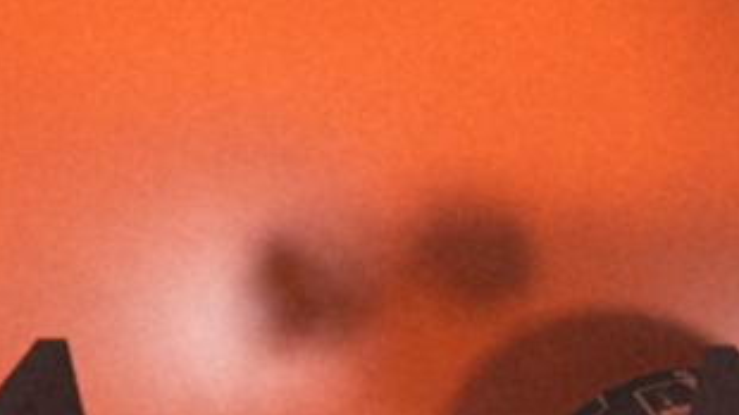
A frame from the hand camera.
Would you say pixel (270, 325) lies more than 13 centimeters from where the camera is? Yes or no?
yes
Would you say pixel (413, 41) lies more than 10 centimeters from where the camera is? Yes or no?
yes
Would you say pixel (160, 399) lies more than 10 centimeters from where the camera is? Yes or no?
yes
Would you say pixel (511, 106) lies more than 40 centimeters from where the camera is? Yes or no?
no
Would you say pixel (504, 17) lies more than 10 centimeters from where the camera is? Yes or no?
yes
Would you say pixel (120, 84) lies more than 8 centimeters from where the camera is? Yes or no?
yes
